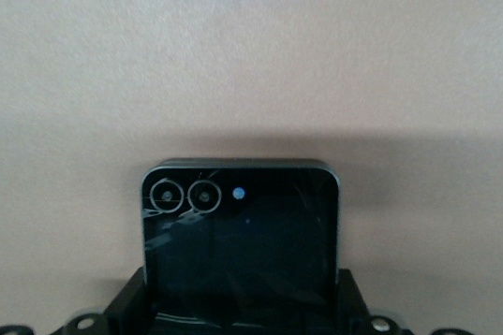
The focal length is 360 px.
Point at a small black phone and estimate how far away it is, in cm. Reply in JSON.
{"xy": [241, 231], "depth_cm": 13.2}
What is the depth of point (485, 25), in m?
0.14
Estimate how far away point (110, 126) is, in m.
0.14
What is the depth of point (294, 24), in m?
0.14
